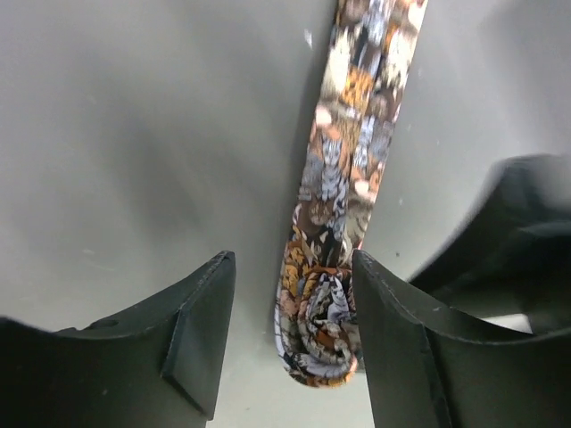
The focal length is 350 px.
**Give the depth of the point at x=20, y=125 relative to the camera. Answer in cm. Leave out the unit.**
13.0

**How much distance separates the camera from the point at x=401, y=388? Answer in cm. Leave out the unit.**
8.2

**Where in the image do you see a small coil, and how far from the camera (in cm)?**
x=316, y=342, 16.8 cm

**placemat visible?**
no

